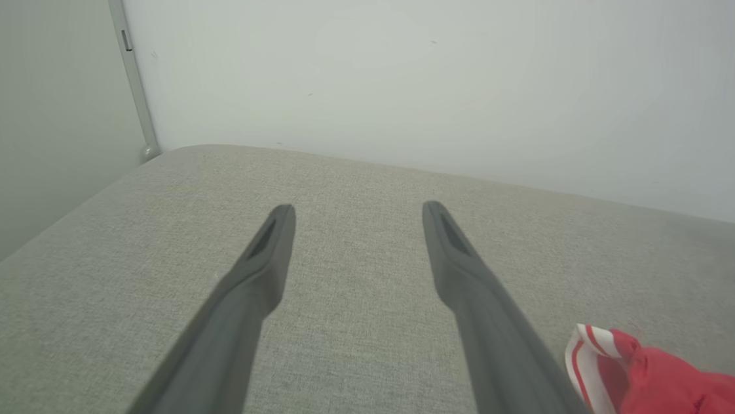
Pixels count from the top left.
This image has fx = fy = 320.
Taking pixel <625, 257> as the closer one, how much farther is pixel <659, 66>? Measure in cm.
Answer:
Approx. 15.8cm
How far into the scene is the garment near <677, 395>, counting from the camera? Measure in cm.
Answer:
Approx. 19.7cm
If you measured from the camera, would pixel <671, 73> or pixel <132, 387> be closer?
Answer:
Pixel <132, 387>
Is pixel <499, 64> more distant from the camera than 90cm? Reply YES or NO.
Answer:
NO
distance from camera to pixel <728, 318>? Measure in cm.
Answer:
Approx. 27.7cm
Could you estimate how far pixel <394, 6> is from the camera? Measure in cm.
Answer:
Approx. 50.2cm
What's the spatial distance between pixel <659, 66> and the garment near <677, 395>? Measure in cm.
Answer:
Approx. 54.4cm
